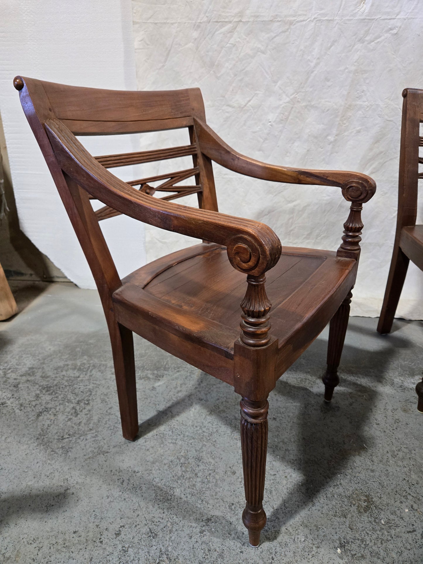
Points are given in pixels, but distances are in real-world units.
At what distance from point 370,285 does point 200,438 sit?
1.14 meters

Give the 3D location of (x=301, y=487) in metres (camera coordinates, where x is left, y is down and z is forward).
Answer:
(-0.23, 0.51, 1.00)

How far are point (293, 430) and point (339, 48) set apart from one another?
1414 millimetres

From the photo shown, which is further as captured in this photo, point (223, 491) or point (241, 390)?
point (223, 491)

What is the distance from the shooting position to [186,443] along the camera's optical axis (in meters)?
1.13

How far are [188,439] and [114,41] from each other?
1.56 m

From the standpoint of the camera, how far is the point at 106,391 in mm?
1341

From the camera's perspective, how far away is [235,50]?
1585 millimetres

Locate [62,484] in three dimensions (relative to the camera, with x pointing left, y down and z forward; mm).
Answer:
(377, 514, 1009)

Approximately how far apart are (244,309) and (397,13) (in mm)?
1484

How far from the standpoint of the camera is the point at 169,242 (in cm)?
191

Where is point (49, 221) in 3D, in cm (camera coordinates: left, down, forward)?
(80, -30, 198)

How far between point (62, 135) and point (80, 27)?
1.16 meters

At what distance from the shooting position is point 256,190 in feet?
5.81

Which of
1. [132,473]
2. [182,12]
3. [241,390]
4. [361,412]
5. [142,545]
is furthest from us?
[182,12]

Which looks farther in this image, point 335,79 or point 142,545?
point 335,79

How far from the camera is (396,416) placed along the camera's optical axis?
1217 mm

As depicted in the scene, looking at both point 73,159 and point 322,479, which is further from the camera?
point 322,479

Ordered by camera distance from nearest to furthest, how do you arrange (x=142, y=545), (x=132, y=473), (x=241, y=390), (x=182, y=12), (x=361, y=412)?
(x=241, y=390), (x=142, y=545), (x=132, y=473), (x=361, y=412), (x=182, y=12)

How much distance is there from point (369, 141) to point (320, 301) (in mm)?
1087

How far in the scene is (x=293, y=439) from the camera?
1.14m

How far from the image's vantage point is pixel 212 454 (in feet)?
3.60

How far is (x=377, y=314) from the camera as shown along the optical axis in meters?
1.79
